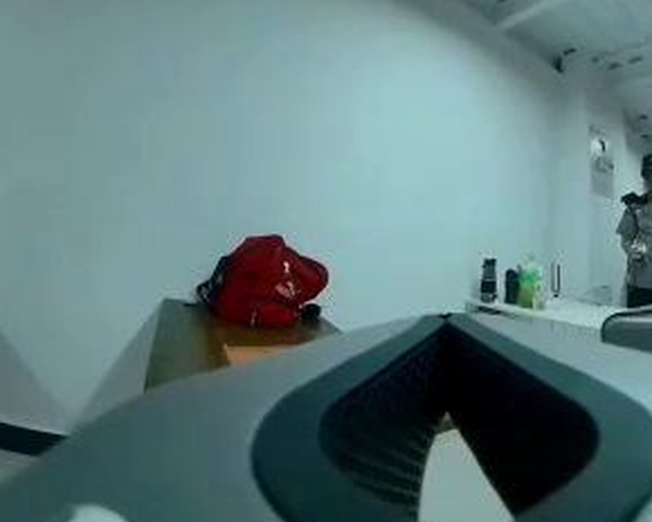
Question: Which of these is closer to the viewer: the surface at (605,237) or the surface at (504,75)?
Answer: surface at (504,75)

Question: between the surface at (171,343) and the surface at (255,50) which is further from camera
Answer: surface at (255,50)

Question: Could you work out the distance between the surface at (171,343) and the surface at (268,228)? Report lengths in m. Round it. Just the number.
Answer: 0.6

Question: In this photo, does the surface at (322,55) lie less than 3.3 meters from the point the shot was taken from? Write 1 for yes and 0 for no.
Answer: 1

Question: depth of the surface at (372,199)
Report lengths in m. Round it. Just the number.
Answer: 1.6

